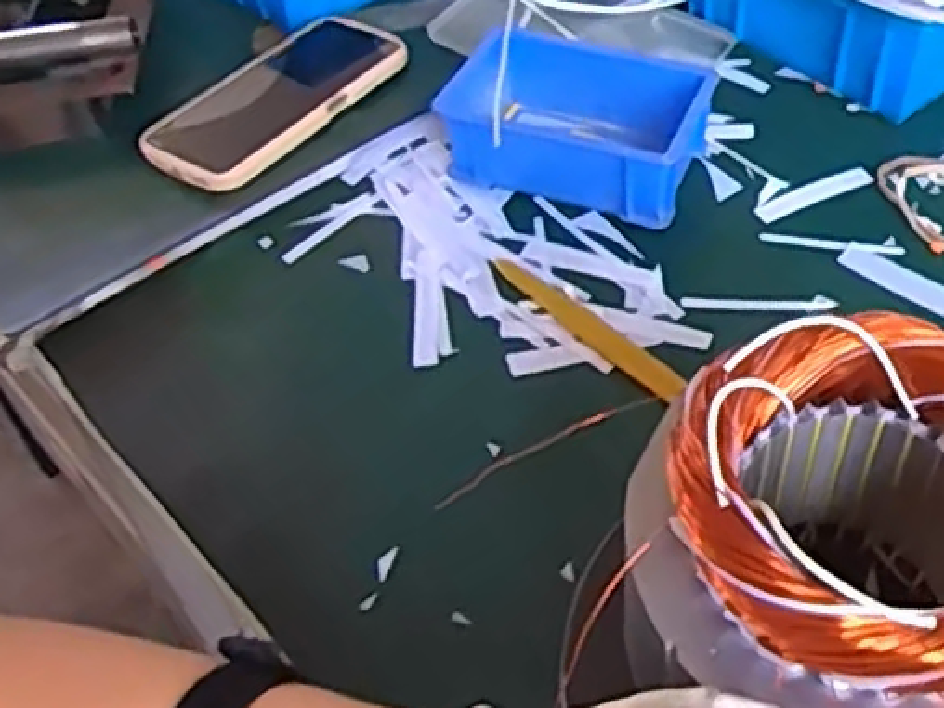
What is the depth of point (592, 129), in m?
0.610
